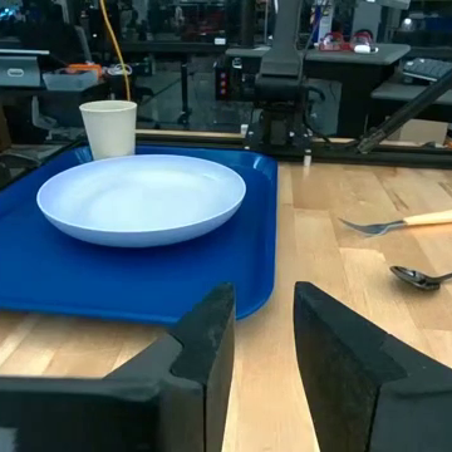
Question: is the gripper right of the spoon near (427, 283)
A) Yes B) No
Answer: B

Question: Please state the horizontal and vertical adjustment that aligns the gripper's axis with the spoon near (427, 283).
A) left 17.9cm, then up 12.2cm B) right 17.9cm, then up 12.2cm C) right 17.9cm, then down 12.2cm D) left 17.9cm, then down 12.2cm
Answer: C

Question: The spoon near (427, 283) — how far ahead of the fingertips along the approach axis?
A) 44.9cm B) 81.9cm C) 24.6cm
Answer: C

